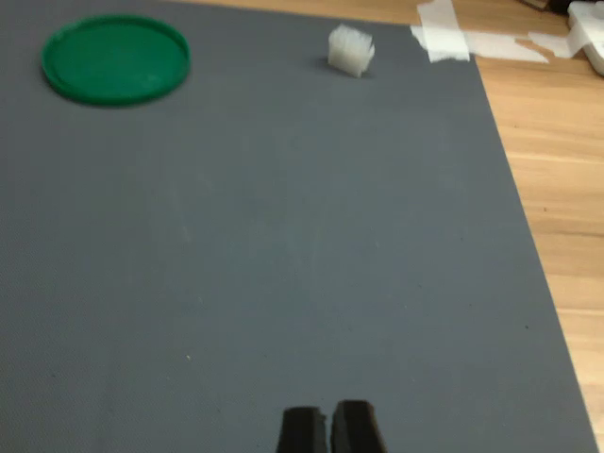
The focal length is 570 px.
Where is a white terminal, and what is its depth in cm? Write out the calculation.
Pixel: (351, 46)
Edge pixels: (328, 40), (370, 59)
Apparent size = √((370 - 328)² + (59 - 40)²) = 46 px
True size ≈ 3.2 cm
Distance = focal length × true size / apparent size = 570 × 3.2 / 46 = 39.7 cm
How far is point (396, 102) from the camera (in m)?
0.371
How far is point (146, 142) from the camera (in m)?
0.324
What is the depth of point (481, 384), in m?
0.250
